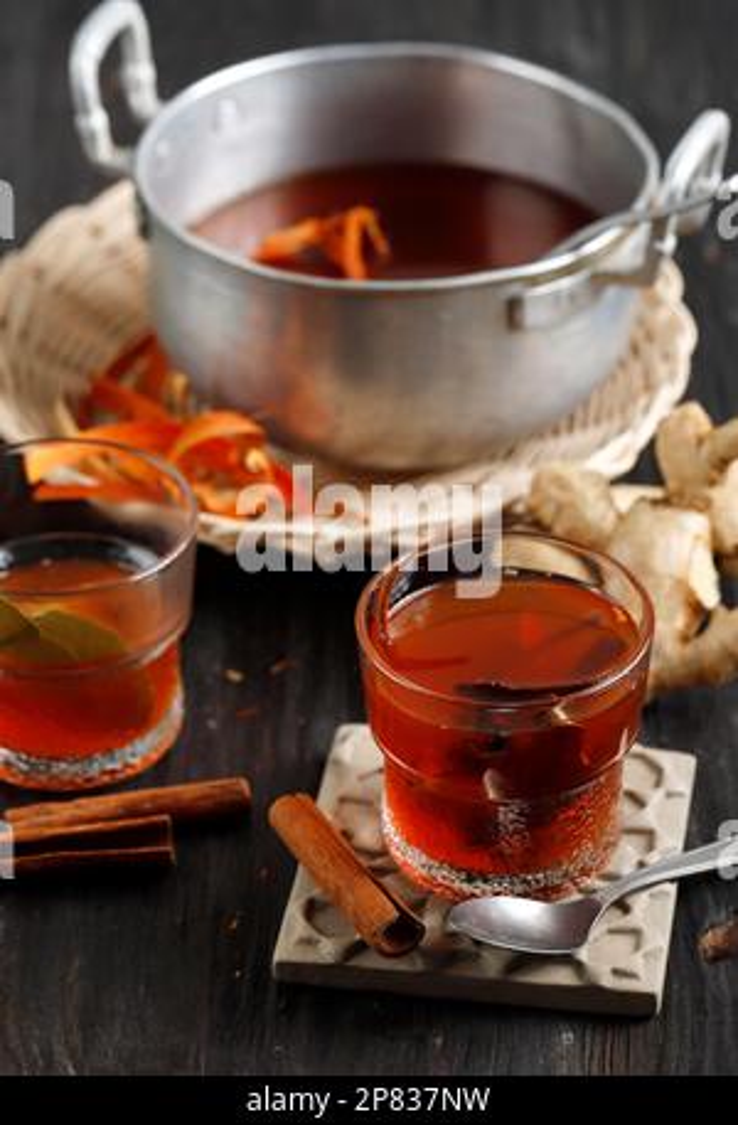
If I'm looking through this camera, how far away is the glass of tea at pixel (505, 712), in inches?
35.3 inches
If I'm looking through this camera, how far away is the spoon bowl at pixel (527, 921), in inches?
36.2 inches
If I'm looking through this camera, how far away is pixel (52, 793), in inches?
39.3 inches
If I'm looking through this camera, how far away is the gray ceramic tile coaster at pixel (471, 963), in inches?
36.1 inches
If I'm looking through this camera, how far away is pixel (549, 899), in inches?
36.8 inches
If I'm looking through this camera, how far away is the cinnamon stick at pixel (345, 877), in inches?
36.7 inches
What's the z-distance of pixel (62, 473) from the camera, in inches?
41.9 inches
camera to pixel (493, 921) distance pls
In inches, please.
36.2 inches
